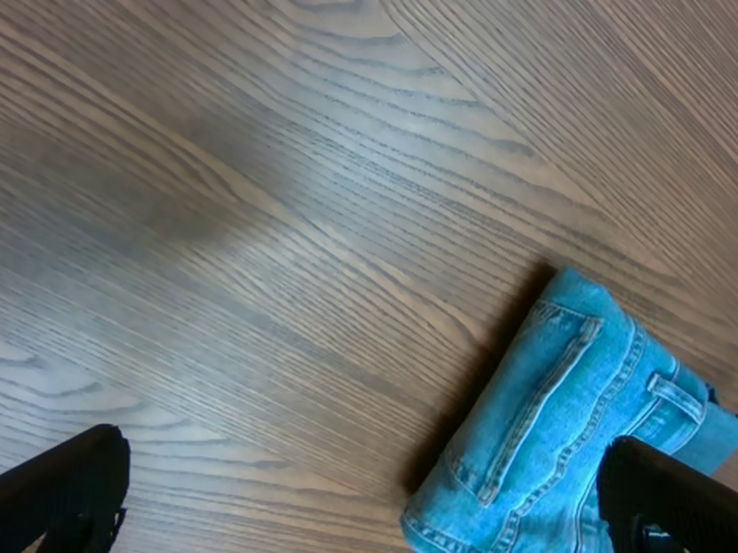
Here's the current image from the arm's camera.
Roughly how far is the surface at (382, 134) from the surface at (501, 100) in the actual scene?
=> Approx. 8.3 cm
Can you tell me which is farther away, the surface at (14, 458) or the surface at (668, 206)?
=> The surface at (668, 206)
In three-dimensional space, how far apart are the surface at (225, 389) and the surface at (668, 206)?
=> Approx. 35.4 cm
